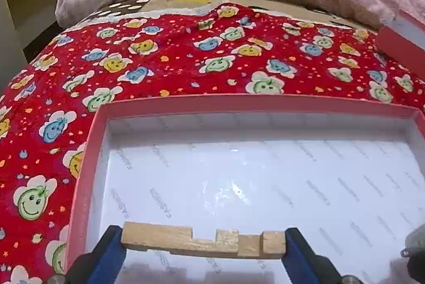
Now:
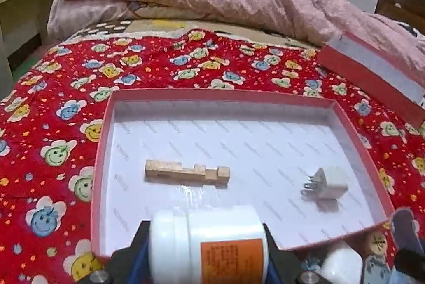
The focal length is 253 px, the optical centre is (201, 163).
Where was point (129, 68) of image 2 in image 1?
[139, 58]
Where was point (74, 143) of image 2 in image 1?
[54, 183]
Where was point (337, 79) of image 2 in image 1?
[399, 68]
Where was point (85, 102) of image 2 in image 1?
[74, 115]
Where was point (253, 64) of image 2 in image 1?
[302, 48]
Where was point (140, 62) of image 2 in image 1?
[155, 49]
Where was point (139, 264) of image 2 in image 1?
on the gripper
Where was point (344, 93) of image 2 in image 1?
[410, 88]
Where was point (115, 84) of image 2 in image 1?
[118, 83]
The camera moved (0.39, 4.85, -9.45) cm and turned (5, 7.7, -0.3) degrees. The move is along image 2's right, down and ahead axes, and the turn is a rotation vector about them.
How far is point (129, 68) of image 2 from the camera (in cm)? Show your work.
In image 1: (139, 58)
Lens distortion: too large to triangulate
Estimated depth ≈ 36.6 cm
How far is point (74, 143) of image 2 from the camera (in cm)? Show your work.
In image 1: (54, 183)
Lens distortion: too large to triangulate
Estimated depth ≈ 23.8 cm
